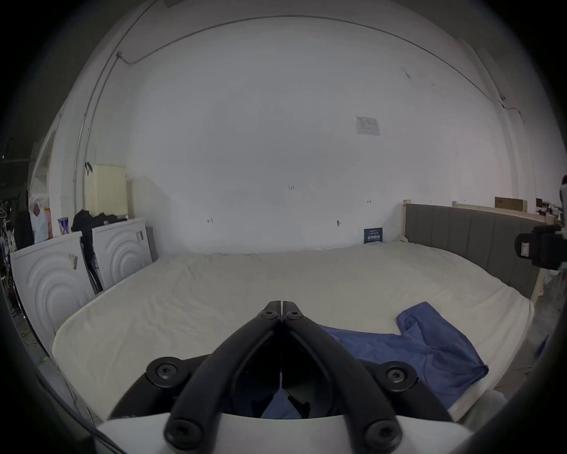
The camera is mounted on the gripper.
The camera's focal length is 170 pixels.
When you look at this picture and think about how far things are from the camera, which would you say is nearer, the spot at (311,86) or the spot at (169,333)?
The spot at (169,333).
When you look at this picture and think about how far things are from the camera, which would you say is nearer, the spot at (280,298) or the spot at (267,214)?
The spot at (280,298).
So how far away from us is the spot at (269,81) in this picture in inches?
41.0 inches.
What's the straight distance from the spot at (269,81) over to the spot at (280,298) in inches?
60.6 inches.
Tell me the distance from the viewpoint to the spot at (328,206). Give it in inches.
47.8 inches.
